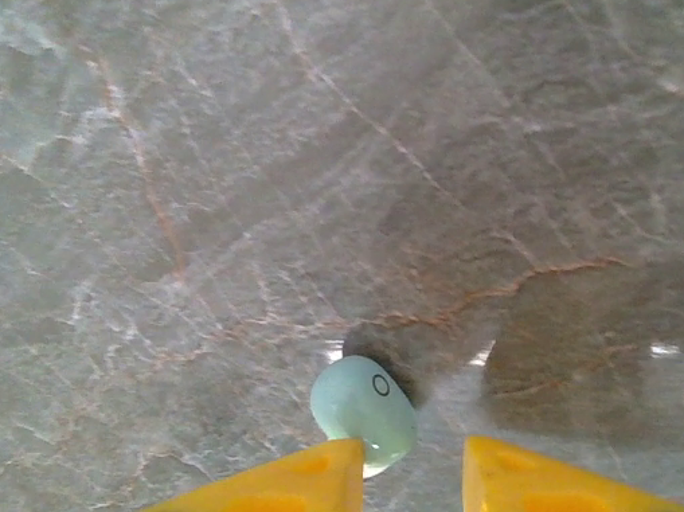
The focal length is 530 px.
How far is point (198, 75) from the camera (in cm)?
8.7
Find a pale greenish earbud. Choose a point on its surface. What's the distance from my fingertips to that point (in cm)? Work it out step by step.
Where the fingertips would meet: at (413, 460), depth ≈ 9.3 cm
Pale greenish earbud: at (356, 401), depth ≈ 9.3 cm
Ahead = object depth - fingertip depth = 9.3 - 9.3 = 0.0 cm
Right of the fingertips ≈ -1.0 cm
Down from the fingertips ≈ -1.1 cm
Distance = sqrt(ahead^2 + right^2 + down^2) = sqrt(0.0^2 + (-1.0)^2 + (-1.1)^2) = 1.5 cm
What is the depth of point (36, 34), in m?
0.092
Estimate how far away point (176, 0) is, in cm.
8.2
